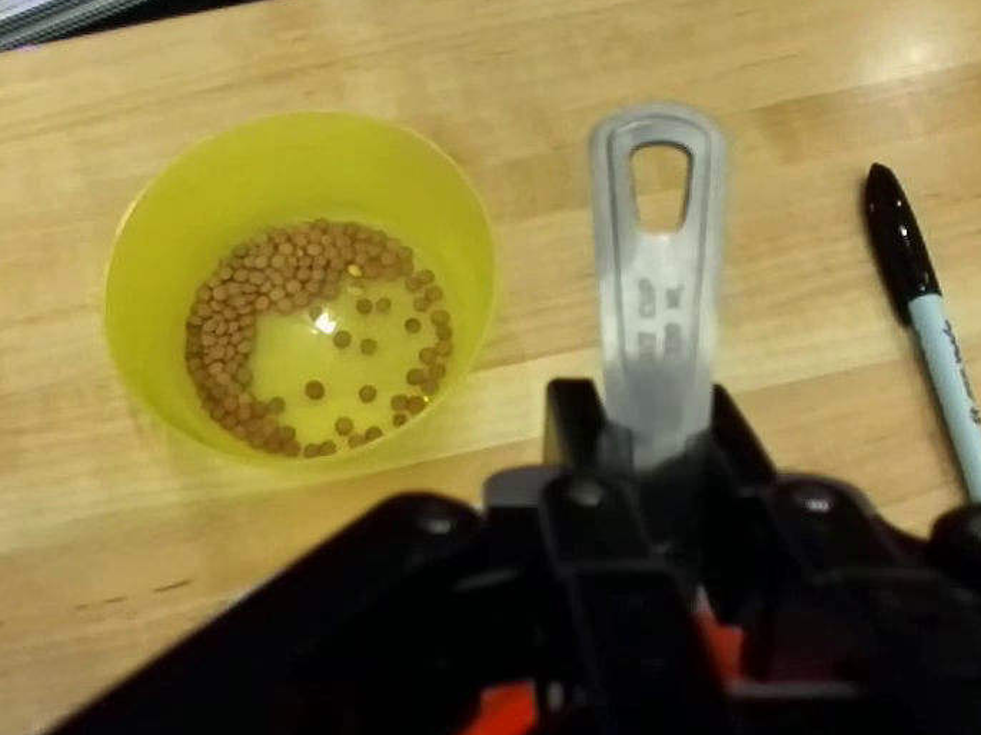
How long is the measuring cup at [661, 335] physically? 5.1 cm
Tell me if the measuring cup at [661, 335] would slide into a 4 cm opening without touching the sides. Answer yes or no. yes
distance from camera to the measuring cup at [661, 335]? 14.8 cm
